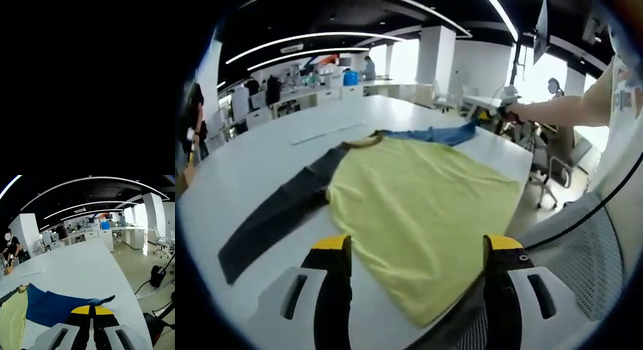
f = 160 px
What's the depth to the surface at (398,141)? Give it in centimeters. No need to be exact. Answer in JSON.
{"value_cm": 43}
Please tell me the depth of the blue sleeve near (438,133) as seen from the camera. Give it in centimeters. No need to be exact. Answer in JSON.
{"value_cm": 52}
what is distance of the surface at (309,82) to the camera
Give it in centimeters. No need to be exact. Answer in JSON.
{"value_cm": 395}
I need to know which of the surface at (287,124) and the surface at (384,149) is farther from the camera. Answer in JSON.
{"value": "surface at (287,124)"}
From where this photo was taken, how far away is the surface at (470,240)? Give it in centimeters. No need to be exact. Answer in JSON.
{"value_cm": 20}
